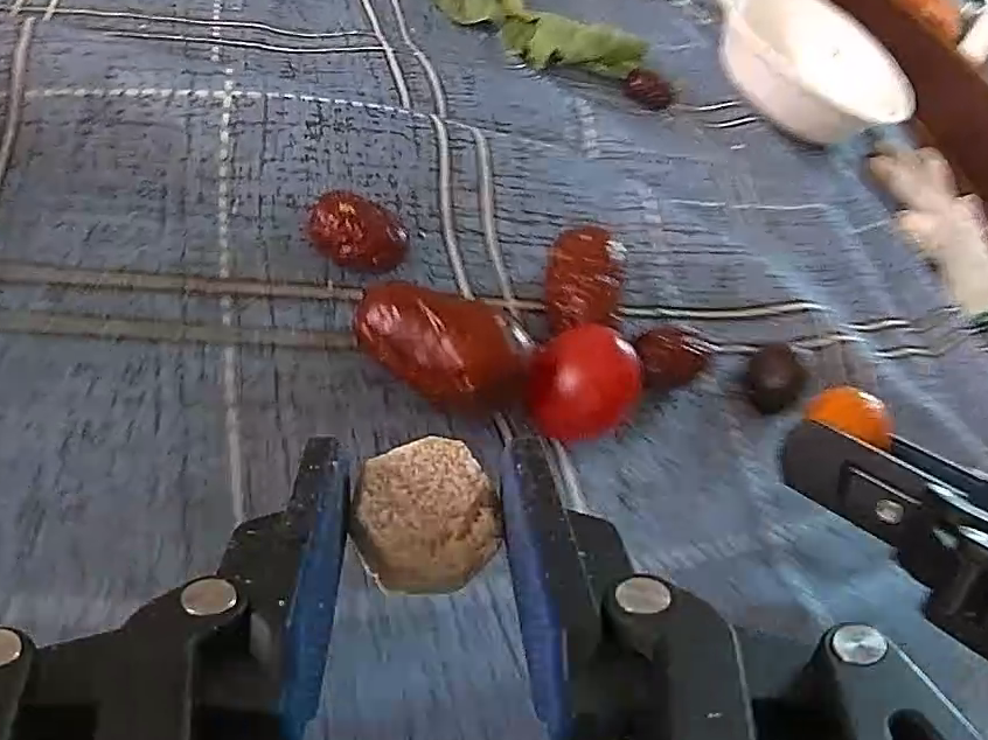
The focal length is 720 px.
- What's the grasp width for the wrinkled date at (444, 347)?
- 2.6 cm, roughly.
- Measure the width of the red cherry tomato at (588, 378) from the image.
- Somewhere near 3.1 cm.
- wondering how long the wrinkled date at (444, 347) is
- It's about 4.4 cm long.
